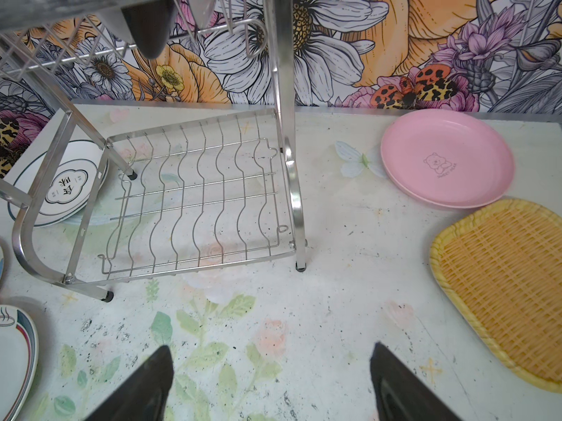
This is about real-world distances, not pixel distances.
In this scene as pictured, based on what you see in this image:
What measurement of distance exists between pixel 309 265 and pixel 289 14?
285mm

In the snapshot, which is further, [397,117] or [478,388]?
[397,117]

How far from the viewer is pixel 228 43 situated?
1.557 ft

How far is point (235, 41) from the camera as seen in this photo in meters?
0.47

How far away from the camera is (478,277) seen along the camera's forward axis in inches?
12.76

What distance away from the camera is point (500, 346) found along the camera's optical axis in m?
0.28

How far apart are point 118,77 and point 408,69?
648 millimetres

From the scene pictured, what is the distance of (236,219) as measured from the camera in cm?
40.6

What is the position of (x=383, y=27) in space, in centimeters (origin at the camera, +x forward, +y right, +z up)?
(41.6, 16.9, 28.4)

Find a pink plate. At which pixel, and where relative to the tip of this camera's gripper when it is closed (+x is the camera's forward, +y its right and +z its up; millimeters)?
(446, 161), offset (334, 291, 134)

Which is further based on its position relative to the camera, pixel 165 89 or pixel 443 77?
pixel 165 89

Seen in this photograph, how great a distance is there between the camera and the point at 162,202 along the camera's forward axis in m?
0.43

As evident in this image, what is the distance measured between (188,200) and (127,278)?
7.00 inches

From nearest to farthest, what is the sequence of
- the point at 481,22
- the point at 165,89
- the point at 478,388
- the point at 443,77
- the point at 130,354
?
the point at 478,388 → the point at 130,354 → the point at 481,22 → the point at 443,77 → the point at 165,89

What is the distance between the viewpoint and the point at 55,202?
0.45 metres

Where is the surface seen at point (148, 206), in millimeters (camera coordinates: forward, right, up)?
(434, -251, 7)

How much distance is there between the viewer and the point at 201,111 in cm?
55.4

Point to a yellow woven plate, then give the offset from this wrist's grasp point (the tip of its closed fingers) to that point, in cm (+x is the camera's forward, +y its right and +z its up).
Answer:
(532, 292), offset (21.7, 32.4, -4.2)

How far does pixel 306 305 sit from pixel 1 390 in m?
0.45
